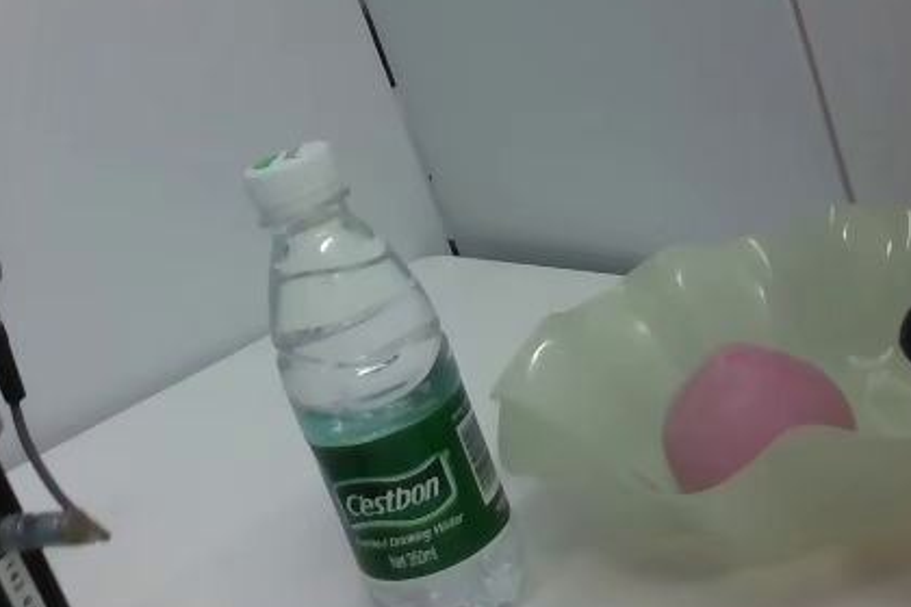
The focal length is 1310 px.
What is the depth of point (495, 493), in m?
0.47
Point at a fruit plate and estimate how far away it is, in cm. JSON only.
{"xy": [894, 261], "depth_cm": 54.1}
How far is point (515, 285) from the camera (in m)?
0.82
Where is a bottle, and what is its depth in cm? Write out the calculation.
Location: (385, 436)
Edge pixels: (297, 423), (454, 361)
Size in the image = sqrt((454 - 297)^2 + (423 - 361)^2) = 169 px
Physical size: about 5.9 cm
Distance from the camera = focal length * physical size / size in the image = 1310 * 5.9 / 169 = 45.7 cm
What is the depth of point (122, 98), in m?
0.85
